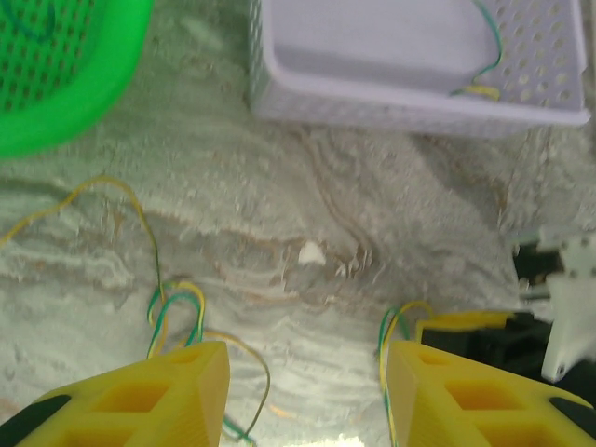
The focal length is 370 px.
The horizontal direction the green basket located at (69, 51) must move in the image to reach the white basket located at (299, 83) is right.
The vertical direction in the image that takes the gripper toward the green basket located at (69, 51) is up.
